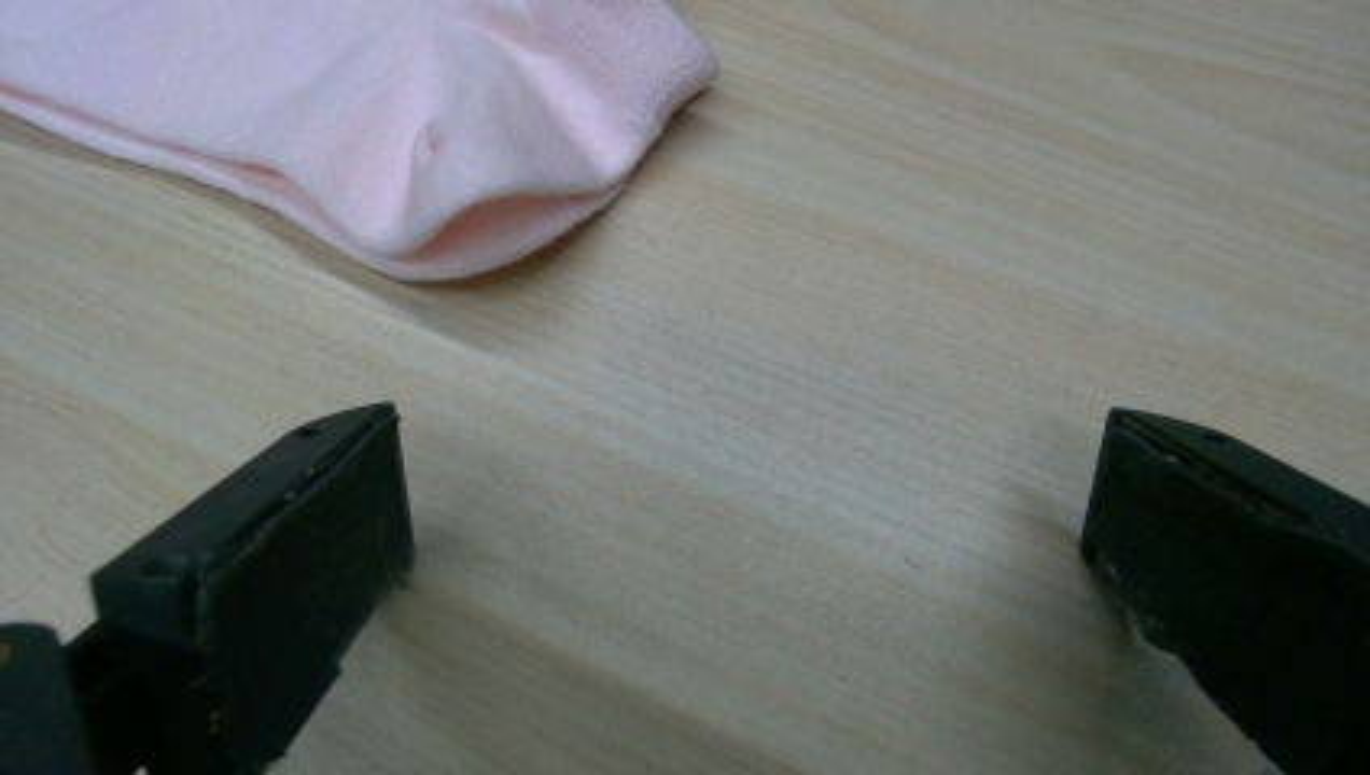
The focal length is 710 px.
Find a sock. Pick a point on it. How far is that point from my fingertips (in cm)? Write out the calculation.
Where the fingertips would meet: pixel (739, 428), depth: about 11.2 cm
Sock: pixel (402, 111), depth: about 12.7 cm
Ahead = object depth - fingertip depth = 12.7 - 11.2 = 1.5 cm
Right of the fingertips: about -6.0 cm
Down from the fingertips: about -5.7 cm
Distance = sqrt(ahead^2 + right^2 + down^2) = sqrt(1.5^2 + (-6.0)^2 + (-5.7)^2) = 8.4 cm
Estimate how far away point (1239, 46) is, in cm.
14.5
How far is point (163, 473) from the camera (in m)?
0.10
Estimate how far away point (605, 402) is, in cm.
10.7
